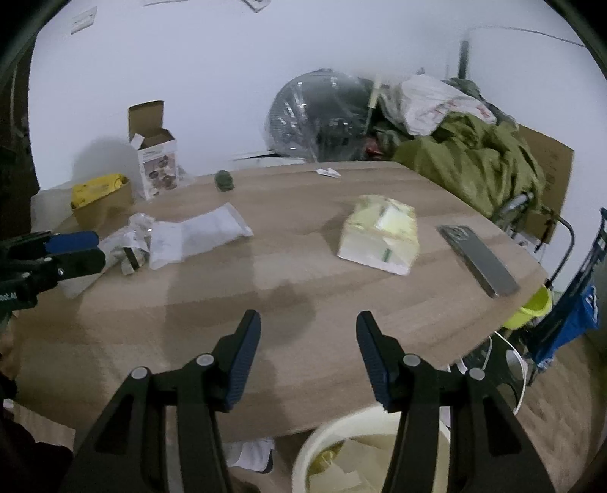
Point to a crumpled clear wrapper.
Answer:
(131,243)

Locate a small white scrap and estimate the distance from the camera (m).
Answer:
[328, 173], 0.559 m

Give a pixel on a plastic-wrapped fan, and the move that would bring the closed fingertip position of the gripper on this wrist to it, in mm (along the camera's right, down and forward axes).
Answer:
(315,118), offset (29, -500, 568)

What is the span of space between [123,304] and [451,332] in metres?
0.379

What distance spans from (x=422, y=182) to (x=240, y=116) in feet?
2.126

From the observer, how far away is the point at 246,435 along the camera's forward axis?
131 mm

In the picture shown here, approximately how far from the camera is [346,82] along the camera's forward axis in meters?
0.677

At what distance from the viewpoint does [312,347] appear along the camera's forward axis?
200 millimetres

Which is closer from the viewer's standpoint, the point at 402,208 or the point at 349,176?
the point at 402,208

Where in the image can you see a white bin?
[304,455]

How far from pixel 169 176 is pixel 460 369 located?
92.3cm

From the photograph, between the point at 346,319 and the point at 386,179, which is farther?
the point at 386,179

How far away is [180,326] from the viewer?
204mm

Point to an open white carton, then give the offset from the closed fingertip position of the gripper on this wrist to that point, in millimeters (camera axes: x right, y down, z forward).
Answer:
(156, 167), offset (-328, -224, 272)

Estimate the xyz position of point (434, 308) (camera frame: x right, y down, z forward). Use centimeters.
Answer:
(14.6, 6.2, 23.3)

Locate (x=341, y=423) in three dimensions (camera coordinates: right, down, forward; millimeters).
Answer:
(47, 231, 252)

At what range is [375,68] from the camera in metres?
0.819

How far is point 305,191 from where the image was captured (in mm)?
467

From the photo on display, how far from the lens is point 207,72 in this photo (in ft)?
1.775

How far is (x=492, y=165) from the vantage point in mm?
488

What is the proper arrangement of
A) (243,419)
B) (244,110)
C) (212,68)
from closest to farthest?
1. (243,419)
2. (212,68)
3. (244,110)

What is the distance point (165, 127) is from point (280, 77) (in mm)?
451

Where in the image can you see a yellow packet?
[99,188]
